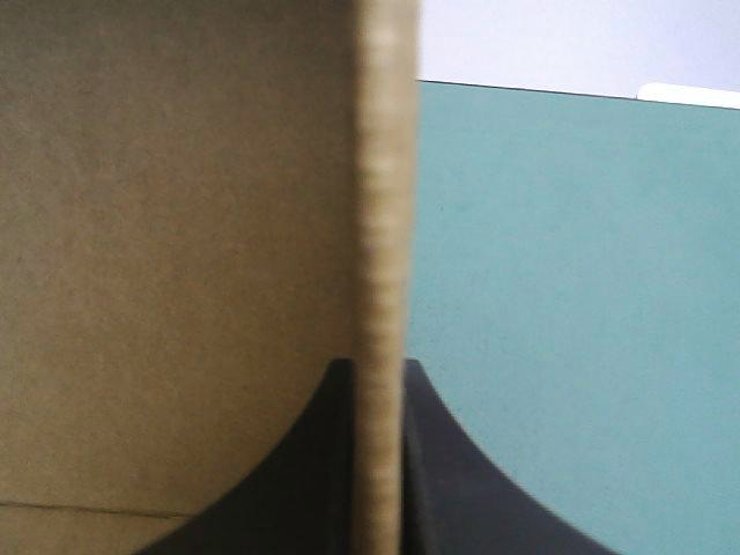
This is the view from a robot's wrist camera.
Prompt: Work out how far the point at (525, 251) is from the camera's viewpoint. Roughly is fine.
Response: 49 centimetres

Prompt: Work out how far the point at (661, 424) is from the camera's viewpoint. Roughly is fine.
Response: 43 centimetres

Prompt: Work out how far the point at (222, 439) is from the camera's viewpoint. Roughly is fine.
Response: 19 centimetres

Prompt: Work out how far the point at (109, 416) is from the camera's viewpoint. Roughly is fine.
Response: 19 centimetres

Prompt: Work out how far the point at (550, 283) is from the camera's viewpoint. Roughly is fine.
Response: 48 centimetres

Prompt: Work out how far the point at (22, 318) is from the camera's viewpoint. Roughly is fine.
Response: 19 centimetres

